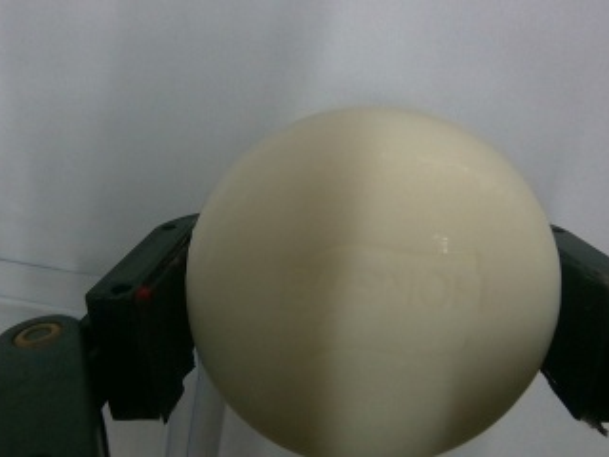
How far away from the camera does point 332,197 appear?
65mm

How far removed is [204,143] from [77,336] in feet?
0.173

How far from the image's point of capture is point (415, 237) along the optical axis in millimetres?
64

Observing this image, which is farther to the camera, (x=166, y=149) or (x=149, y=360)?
(x=166, y=149)

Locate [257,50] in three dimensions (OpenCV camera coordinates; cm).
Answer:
(-1.1, -4.1, 9.6)

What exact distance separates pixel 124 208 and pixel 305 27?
62 millimetres

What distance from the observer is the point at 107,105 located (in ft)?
0.329

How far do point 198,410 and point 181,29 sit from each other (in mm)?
98

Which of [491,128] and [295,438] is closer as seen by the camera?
[295,438]

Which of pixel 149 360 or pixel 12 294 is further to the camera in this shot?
pixel 12 294

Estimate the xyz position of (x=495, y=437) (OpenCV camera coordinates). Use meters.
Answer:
(0.054, 0.059, 0.113)

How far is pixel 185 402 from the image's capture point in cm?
11.5

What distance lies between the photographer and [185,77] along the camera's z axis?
9.8 cm

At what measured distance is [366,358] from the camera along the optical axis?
0.066 metres

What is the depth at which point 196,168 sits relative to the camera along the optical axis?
0.335 ft

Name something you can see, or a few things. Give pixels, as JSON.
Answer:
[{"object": "cream-white soap bar", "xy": [372, 286]}]

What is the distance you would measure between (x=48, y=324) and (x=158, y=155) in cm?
4.8

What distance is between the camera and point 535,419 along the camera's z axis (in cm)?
11.2
